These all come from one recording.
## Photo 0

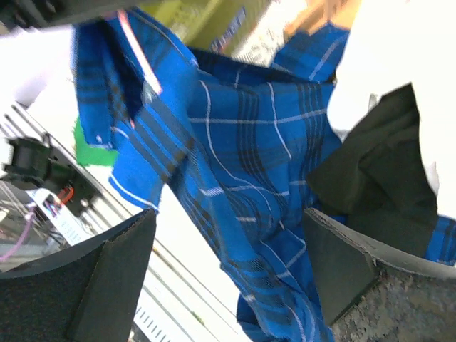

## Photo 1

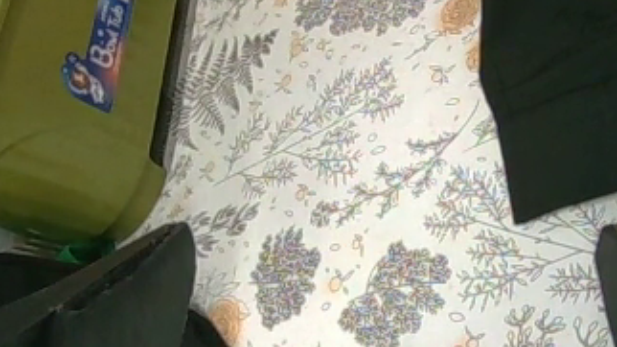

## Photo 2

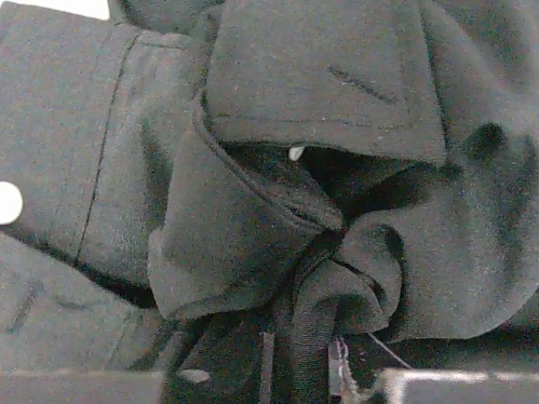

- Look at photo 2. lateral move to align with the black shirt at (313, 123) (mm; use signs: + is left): -2
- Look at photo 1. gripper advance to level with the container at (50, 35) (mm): 301
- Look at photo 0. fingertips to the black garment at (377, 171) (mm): 300
